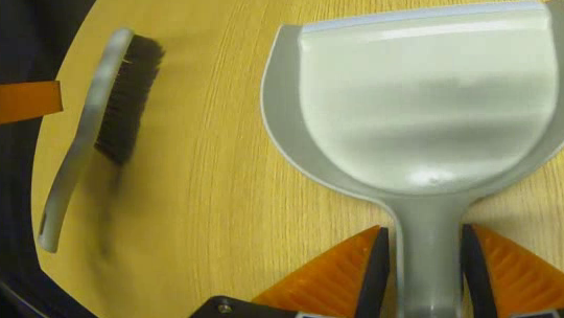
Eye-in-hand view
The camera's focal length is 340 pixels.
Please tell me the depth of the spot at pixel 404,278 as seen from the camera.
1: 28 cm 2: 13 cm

2

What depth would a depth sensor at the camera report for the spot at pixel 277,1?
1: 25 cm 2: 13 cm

1

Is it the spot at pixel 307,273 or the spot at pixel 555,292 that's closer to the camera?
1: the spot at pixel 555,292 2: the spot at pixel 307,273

1

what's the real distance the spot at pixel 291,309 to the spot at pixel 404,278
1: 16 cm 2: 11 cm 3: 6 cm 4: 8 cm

3

